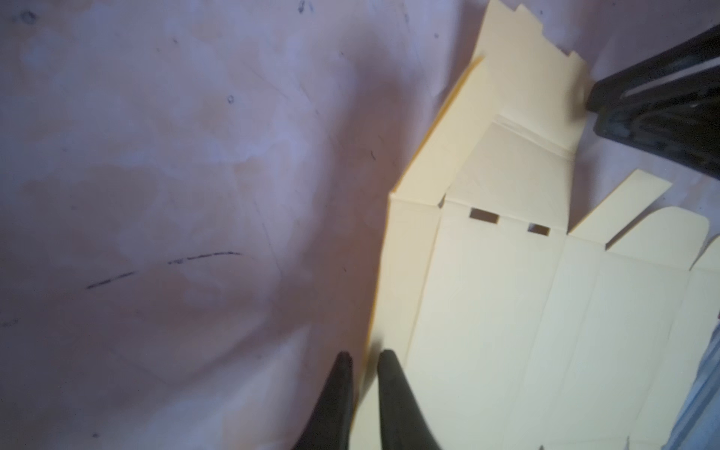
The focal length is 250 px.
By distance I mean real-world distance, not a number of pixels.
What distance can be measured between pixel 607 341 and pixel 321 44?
0.24 metres

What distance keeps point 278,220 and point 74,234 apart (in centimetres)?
6.2

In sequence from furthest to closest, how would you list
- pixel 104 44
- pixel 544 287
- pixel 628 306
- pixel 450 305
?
pixel 628 306 → pixel 544 287 → pixel 450 305 → pixel 104 44

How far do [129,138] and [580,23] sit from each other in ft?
0.70

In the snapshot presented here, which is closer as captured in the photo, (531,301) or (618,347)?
(531,301)

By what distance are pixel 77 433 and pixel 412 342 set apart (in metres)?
0.13

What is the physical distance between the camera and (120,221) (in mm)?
84

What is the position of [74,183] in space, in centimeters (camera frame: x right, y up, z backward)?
(-9.1, 1.1, -7.9)

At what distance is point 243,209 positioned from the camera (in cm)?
9.6

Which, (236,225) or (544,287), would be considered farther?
(544,287)

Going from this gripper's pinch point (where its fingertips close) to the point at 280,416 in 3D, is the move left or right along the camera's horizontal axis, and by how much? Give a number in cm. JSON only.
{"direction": "left", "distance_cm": 3.8}

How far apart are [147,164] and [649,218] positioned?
26.3cm

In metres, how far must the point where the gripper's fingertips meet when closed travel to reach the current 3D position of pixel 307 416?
0.05

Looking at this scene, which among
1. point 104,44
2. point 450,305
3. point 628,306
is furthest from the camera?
point 628,306

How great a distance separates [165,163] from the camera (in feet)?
0.28

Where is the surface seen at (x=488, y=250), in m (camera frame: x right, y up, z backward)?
(0.060, -0.013, -0.124)

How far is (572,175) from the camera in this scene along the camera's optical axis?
0.472ft

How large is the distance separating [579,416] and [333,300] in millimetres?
199

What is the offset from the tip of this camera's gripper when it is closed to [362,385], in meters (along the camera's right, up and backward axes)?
(-0.001, -0.010, -0.007)

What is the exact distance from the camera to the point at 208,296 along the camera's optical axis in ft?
0.32

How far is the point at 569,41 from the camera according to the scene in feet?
0.44

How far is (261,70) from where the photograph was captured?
0.09m

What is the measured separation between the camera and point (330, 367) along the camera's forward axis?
0.12 meters

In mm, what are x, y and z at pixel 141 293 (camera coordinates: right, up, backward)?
(-79, -23, -89)

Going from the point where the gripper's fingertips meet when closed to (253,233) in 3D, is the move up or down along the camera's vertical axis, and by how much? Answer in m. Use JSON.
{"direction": "up", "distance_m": 0.047}

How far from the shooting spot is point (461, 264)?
0.12 m

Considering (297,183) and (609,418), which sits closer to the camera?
(297,183)
